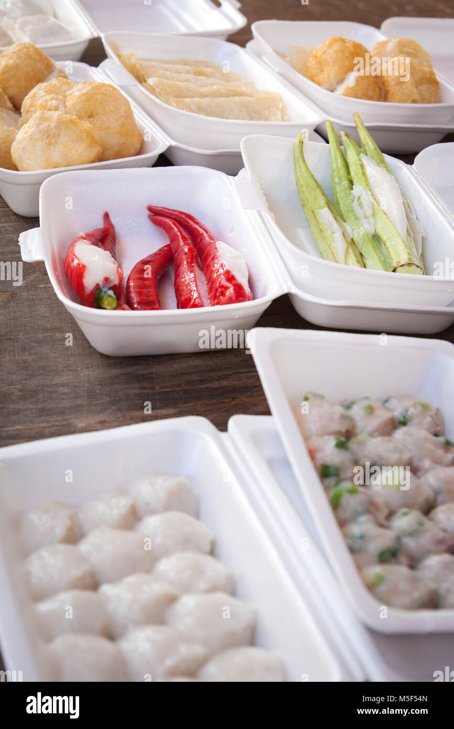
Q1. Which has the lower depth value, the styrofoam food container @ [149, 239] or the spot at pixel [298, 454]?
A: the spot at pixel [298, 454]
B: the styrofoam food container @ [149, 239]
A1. A: the spot at pixel [298, 454]

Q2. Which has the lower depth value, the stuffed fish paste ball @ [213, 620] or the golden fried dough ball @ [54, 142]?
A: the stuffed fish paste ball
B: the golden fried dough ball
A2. A: the stuffed fish paste ball

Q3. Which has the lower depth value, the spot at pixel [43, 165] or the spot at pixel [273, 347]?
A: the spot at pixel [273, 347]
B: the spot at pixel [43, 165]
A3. A: the spot at pixel [273, 347]

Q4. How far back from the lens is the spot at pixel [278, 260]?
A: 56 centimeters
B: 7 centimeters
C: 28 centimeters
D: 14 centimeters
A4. A: 56 centimeters

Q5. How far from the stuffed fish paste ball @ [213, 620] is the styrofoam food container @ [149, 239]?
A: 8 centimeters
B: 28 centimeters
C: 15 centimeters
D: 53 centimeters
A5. B: 28 centimeters

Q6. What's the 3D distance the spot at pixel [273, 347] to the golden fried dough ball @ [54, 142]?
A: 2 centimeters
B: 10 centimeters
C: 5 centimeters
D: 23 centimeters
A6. D: 23 centimeters

